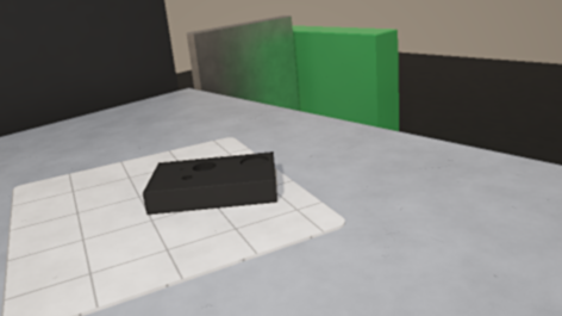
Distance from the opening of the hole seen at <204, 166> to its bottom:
0.8 cm
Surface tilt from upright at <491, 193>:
90°
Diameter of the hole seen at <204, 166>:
2.4 cm
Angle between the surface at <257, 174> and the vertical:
90°
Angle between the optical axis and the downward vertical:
69°
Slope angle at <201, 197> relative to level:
90°
